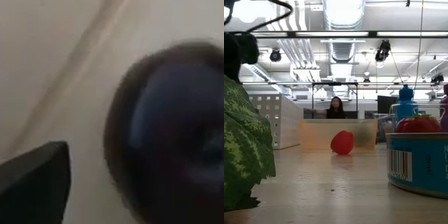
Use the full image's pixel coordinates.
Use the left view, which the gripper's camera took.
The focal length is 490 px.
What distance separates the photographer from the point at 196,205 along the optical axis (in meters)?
0.113

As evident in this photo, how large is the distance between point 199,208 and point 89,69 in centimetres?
7.1

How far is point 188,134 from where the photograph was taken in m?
0.112

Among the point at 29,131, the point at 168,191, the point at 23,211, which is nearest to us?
the point at 23,211

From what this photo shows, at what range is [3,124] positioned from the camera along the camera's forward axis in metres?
0.166

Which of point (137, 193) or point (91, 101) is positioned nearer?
point (137, 193)

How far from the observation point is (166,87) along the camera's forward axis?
0.382 feet

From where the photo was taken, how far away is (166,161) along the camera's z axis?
11.3 cm

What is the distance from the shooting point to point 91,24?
0.170 metres

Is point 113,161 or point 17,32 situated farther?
point 17,32

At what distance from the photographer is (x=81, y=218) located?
159 mm

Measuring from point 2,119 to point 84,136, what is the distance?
2.7 centimetres

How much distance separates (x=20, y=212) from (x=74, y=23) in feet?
0.311

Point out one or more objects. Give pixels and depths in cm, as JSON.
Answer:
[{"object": "plum", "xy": [209, 144], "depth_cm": 11.2}]

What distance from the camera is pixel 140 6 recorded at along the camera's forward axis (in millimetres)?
170

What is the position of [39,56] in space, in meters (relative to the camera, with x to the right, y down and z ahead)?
(-0.024, -0.019, 0.169)

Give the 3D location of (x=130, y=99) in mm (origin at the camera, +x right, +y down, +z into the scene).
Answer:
(5, -3, 120)

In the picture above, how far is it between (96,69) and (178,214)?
0.069m
